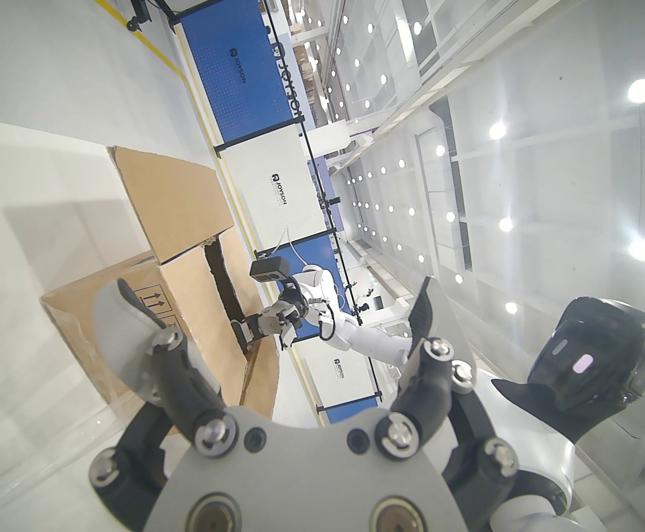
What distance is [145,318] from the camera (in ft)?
0.27

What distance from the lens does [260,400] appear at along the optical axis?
0.41 m

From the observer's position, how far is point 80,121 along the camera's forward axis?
1.08m

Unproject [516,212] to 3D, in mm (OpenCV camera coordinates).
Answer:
(3388, -934, 3762)

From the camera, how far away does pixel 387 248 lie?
7.56m

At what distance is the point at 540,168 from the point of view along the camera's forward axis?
3239 mm

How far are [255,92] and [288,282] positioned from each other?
3074mm

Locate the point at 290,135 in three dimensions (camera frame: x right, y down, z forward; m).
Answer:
(-0.210, -1.590, 2.811)

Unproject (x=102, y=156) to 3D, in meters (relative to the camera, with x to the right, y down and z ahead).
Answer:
(-0.359, -0.198, 0.399)

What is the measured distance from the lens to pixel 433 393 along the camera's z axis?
2.70 inches

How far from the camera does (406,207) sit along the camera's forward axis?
6393mm

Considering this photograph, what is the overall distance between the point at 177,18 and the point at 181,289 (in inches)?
151.06

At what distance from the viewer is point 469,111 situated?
12.894ft

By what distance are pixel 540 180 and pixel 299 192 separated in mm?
3519

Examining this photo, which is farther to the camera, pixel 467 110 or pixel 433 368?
pixel 467 110

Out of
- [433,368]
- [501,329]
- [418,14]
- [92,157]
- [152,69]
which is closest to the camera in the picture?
[433,368]

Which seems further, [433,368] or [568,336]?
[568,336]

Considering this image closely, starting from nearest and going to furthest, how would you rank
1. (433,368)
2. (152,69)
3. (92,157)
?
1. (433,368)
2. (92,157)
3. (152,69)

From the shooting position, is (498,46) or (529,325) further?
(529,325)

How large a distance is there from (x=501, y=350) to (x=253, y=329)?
6.10 metres

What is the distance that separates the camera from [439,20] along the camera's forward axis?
3.50 m

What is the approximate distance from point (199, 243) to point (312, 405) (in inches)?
172.97

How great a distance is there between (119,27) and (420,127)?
530.0 centimetres
